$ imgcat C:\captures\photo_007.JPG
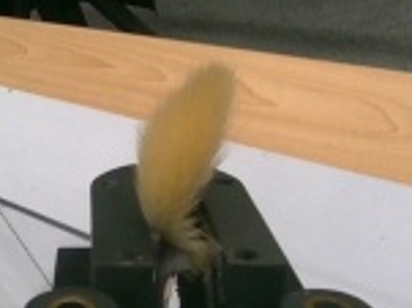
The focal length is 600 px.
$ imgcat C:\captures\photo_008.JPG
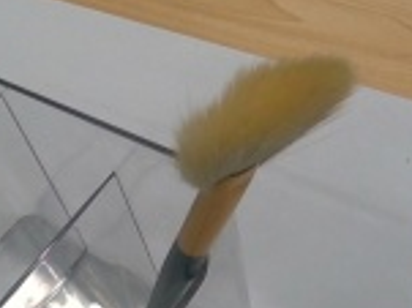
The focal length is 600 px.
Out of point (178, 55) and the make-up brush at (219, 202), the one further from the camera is point (178, 55).
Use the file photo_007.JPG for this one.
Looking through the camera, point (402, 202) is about 28.2 cm away.
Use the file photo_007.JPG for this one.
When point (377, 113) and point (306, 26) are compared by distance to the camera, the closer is point (377, 113).
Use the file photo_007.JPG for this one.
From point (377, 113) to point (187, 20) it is 131.3 cm.
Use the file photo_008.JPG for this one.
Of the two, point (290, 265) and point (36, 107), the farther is point (290, 265).
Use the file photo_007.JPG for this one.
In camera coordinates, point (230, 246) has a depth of 8.4 cm.
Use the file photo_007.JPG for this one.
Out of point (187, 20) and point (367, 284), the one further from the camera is point (187, 20).
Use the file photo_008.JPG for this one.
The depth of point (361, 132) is 26.9 cm.
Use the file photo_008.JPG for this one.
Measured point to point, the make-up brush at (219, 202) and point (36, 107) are 8.2 cm apart.
